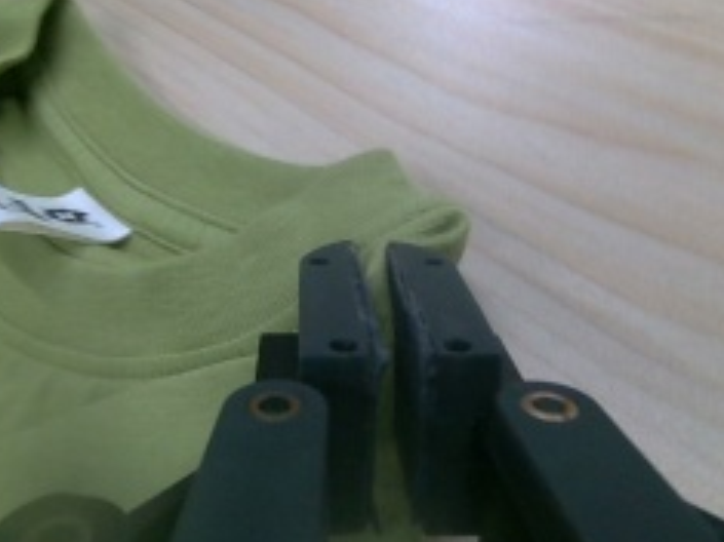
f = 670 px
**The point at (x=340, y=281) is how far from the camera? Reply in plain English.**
The distance between the lens and the point at (x=340, y=281) is 9.2 cm.

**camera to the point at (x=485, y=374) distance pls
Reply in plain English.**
From the lens, the point at (x=485, y=374) is about 7.7 cm away.

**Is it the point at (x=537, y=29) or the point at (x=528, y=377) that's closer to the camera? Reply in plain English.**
Looking at the point at (x=537, y=29) and the point at (x=528, y=377), the camera sits closer to the point at (x=528, y=377).

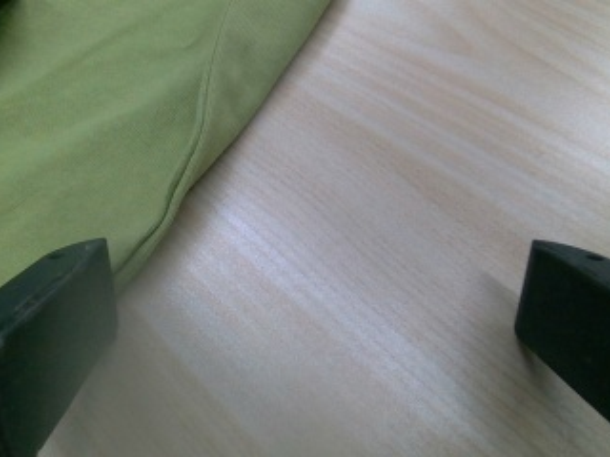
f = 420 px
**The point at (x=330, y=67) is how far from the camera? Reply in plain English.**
The distance between the lens and the point at (x=330, y=67) is 13.5 cm.

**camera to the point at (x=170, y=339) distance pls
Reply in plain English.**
From the lens, the point at (x=170, y=339) is about 9.3 cm away.

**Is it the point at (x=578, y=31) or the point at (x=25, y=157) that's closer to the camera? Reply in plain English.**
Looking at the point at (x=578, y=31) and the point at (x=25, y=157), the camera sits closer to the point at (x=25, y=157).

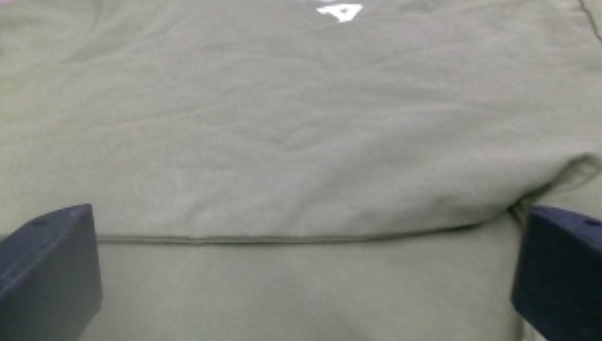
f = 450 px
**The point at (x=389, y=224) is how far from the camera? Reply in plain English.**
The distance between the lens and the point at (x=389, y=224) is 17.3 cm.

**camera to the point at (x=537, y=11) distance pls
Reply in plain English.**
From the lens, the point at (x=537, y=11) is about 26.1 cm away.

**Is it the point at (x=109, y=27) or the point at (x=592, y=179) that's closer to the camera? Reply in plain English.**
Looking at the point at (x=109, y=27) and the point at (x=592, y=179), the camera sits closer to the point at (x=592, y=179).

